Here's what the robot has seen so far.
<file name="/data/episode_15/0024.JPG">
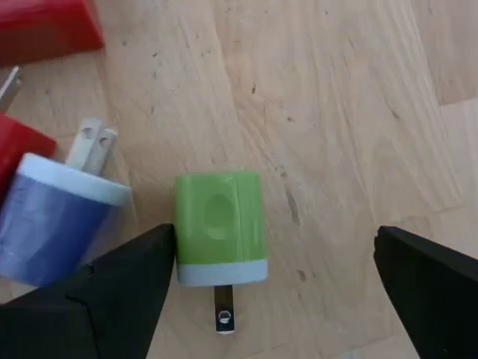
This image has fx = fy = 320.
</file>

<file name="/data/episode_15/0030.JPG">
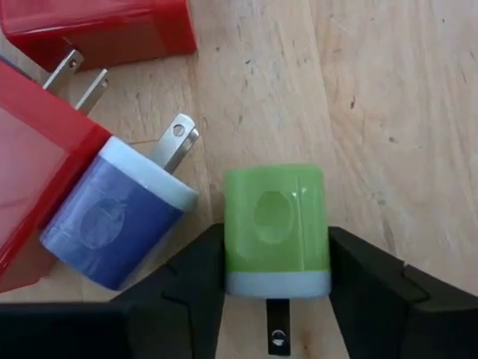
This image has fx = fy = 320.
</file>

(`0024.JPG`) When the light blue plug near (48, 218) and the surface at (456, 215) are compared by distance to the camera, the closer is the light blue plug near (48, 218).
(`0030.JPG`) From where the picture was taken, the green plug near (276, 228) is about 8.2cm away.
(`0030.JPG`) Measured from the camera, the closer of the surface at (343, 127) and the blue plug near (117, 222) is the blue plug near (117, 222).
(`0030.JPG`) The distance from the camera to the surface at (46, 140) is 8.5cm.
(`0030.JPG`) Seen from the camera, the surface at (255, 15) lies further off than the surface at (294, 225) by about 3.8cm.
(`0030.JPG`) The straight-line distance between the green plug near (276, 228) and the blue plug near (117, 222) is 4.1cm.
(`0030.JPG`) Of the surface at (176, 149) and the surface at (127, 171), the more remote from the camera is the surface at (176, 149).
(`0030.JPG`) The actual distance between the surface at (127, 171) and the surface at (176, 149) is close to 2.3cm.
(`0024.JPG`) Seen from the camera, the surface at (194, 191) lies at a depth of 10.0cm.
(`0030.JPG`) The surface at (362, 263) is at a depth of 7.4cm.
